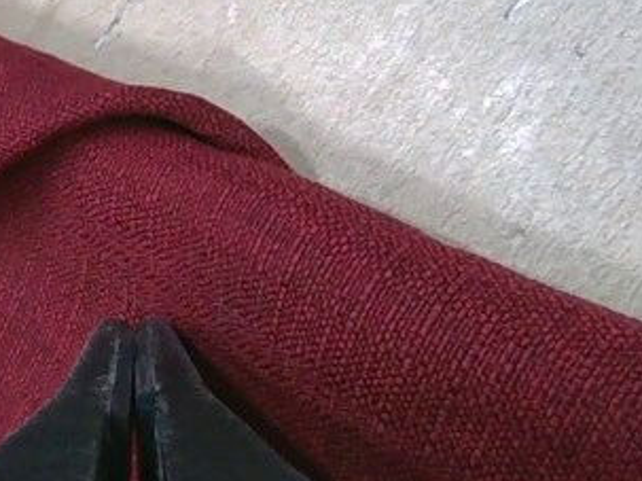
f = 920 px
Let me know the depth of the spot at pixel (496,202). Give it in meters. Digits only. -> 0.130
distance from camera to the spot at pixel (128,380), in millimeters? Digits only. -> 113
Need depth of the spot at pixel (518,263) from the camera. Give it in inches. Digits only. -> 5.0
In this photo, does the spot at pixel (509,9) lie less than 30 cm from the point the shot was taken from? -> yes
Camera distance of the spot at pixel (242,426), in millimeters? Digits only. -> 98
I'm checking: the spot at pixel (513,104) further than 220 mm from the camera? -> no
